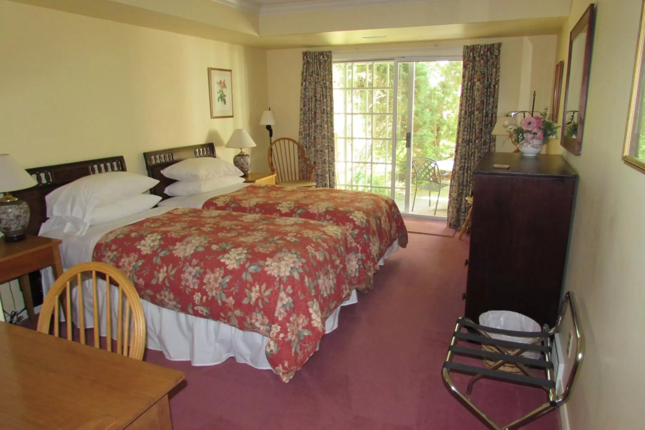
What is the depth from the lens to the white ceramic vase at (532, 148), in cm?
298.6
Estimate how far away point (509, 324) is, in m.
2.54
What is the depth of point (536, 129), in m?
2.93
